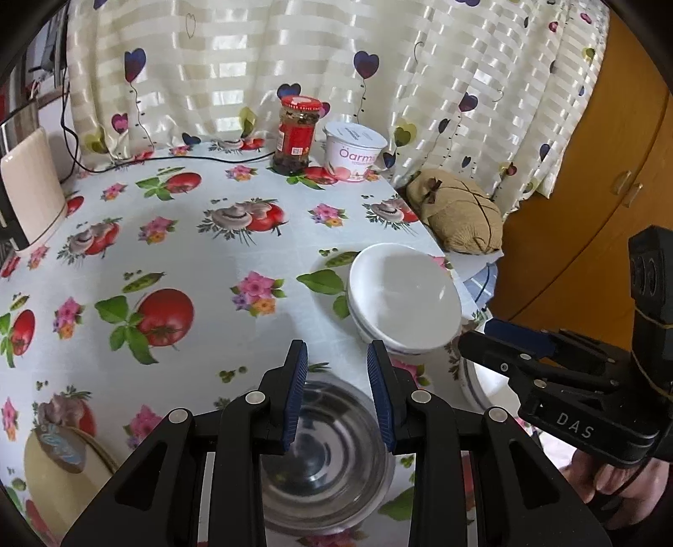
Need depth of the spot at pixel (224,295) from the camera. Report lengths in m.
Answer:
Somewhere near 0.250 m.
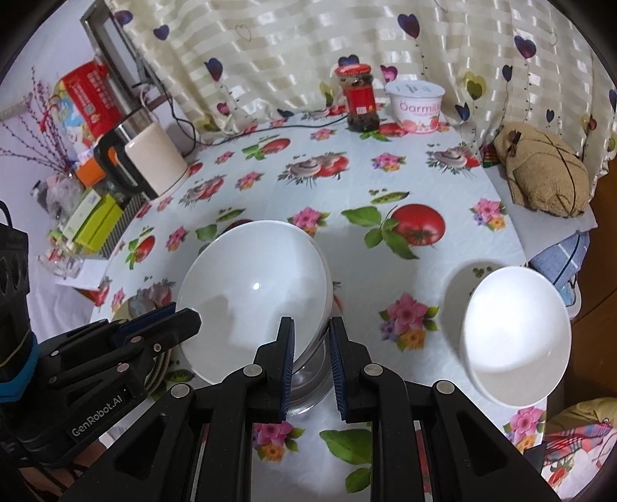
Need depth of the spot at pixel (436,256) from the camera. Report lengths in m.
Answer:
Somewhere near 0.228 m.
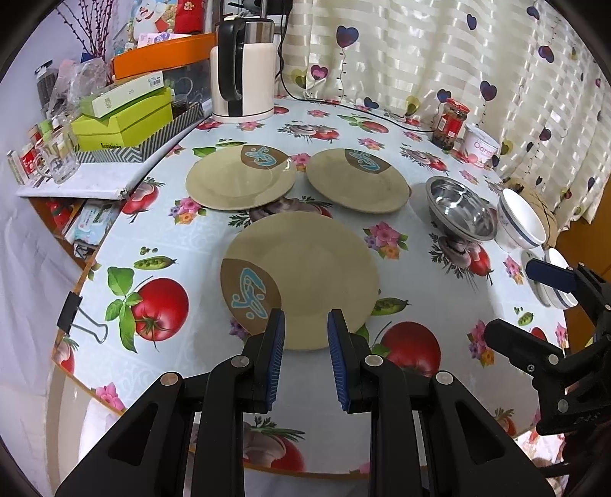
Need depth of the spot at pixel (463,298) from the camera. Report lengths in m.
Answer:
Somewhere near 0.227 m.
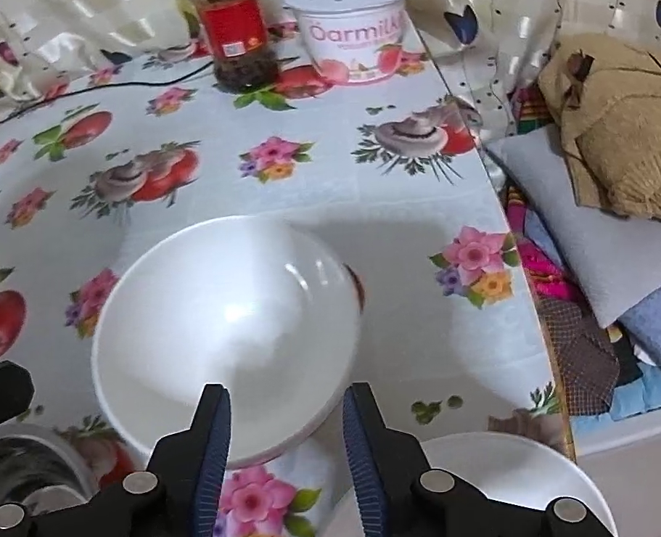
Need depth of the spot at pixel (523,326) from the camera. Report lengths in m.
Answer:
Somewhere near 0.221 m.
